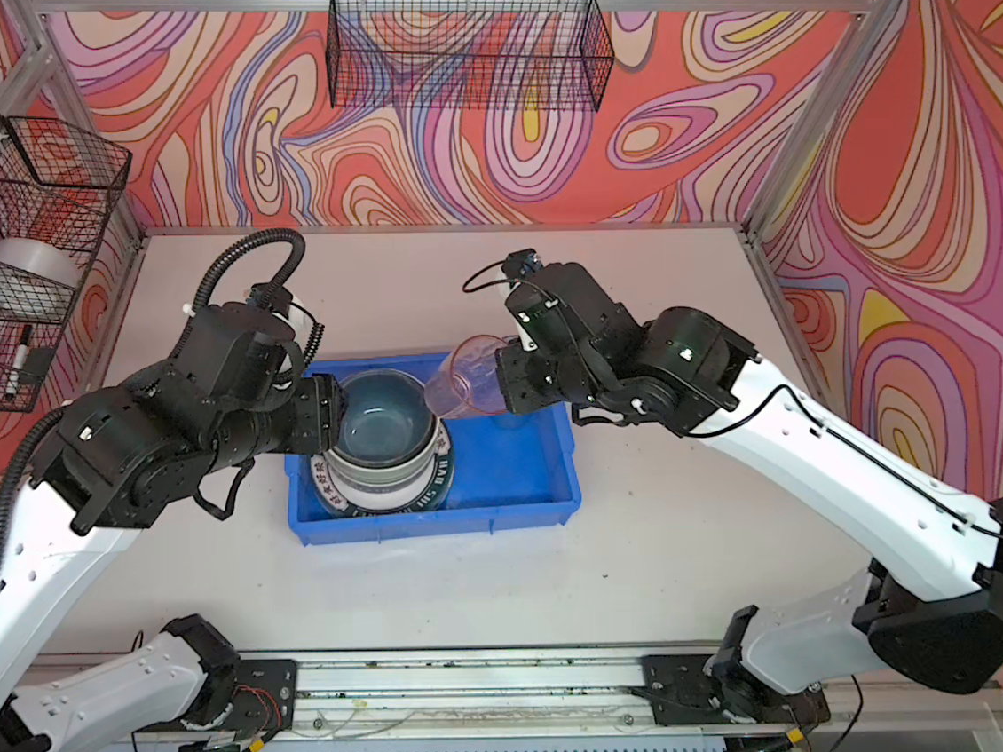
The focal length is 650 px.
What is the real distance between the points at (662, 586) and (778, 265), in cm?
69.6
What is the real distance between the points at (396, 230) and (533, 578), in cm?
68.3
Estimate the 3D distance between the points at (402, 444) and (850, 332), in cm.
72.8
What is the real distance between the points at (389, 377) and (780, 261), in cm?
82.6
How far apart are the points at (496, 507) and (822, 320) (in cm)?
69.7
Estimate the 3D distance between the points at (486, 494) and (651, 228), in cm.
67.7
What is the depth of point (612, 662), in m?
0.78
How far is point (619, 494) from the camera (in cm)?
90.5
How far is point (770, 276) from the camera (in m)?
1.24
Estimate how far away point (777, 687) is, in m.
0.62
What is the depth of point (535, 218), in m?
1.28
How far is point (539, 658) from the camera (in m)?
0.78
